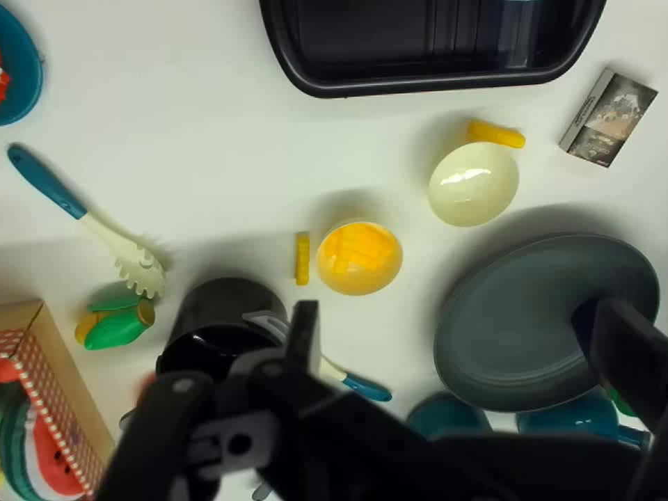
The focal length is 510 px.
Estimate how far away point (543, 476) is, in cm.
8.6
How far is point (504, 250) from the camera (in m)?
0.534
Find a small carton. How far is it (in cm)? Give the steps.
Pixel: (609, 117)
Edge pixels: (583, 104), (631, 133)
Size in the image = √((631 - 583)² + (133 - 104)²) = 56 px
True size ≈ 4.9 cm
Distance from the camera = focal length · true size / size in the image = 510 · 4.9 / 56 = 44.6 cm
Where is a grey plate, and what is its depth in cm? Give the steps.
Pixel: (507, 326)
Edge pixels: (440, 376), (652, 266)
Size in the image = √((652 - 440)² + (376 - 266)²) = 239 px
True size ≈ 25.4 cm
Distance from the camera = focal length · true size / size in the image = 510 · 25.4 / 239 = 54.2 cm
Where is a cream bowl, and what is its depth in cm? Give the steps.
Pixel: (470, 197)
Edge pixels: (426, 196), (518, 173)
Size in the image = √((518 - 426)² + (196 - 173)²) = 95 px
True size ≈ 8.2 cm
Distance from the camera = focal length · true size / size in the image = 510 · 8.2 / 95 = 44.0 cm
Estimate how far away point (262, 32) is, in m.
0.388
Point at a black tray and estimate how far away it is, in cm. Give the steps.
Pixel: (424, 87)
Edge pixels: (273, 49), (584, 49)
Size in the image = 584 - 273 = 311 px
True size ≈ 24.0 cm
Distance from the camera = focal length · true size / size in the image = 510 · 24.0 / 311 = 39.4 cm
